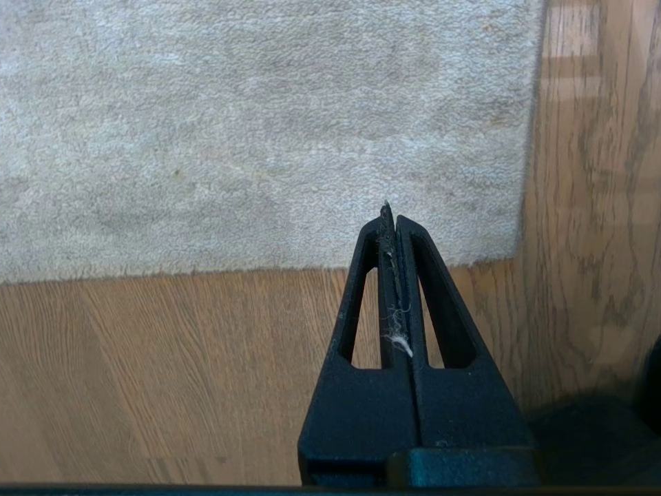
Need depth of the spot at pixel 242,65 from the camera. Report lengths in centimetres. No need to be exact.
It's 41 cm away.
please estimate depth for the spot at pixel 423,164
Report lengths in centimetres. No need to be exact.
It's roughly 42 cm from the lens.
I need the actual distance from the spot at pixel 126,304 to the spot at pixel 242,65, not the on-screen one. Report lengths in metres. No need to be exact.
About 0.31 m.
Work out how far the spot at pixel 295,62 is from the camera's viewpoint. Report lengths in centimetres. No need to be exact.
It's 40 cm away.
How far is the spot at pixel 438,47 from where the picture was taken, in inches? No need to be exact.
That's 15 in.
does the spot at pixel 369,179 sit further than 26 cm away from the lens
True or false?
true
